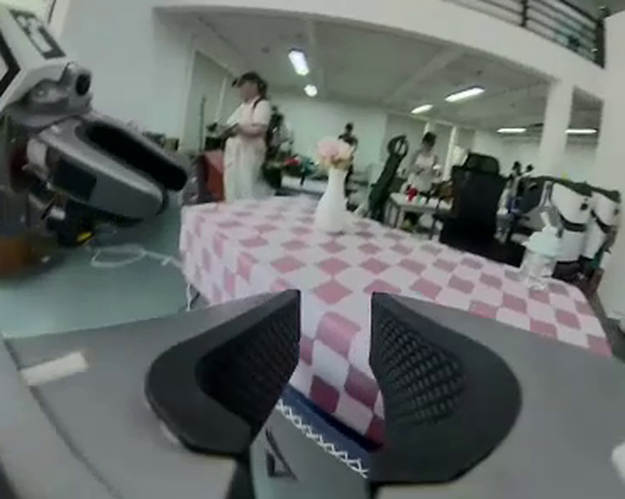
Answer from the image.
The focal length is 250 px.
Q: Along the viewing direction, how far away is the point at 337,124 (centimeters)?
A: About 500.6 centimeters
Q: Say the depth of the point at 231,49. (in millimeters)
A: About 3497 millimeters
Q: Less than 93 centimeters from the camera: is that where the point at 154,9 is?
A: No
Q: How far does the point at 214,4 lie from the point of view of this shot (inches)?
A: About 68.5 inches
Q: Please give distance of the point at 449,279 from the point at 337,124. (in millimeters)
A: About 5211 millimeters
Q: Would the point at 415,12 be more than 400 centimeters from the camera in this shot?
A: No
